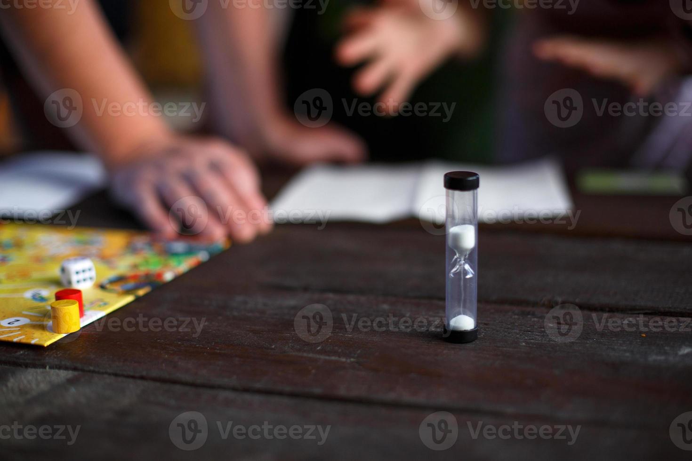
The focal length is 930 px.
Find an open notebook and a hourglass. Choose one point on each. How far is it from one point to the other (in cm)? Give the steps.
Open notebook: pixel (421, 191), depth ≈ 76.0 cm
Hourglass: pixel (462, 256), depth ≈ 53.3 cm
Offset across the image ≈ 4.7 cm
Depth offset = 76.0 - 53.3 = 22.7 cm
Straight-line distance = √(offset across the image² + depth offset²) = √(4.7² + 22.7²) = 23.2 cm
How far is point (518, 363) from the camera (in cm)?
50.7
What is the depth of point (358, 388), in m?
0.489
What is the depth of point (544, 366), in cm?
50.4
